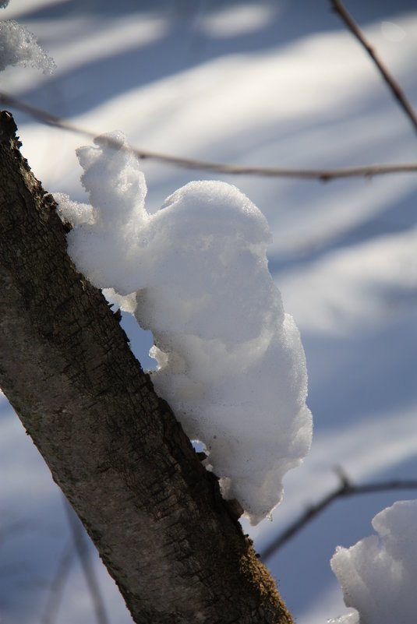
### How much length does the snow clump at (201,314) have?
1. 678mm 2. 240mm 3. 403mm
2

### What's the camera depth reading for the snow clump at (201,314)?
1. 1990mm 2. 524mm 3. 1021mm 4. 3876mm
2

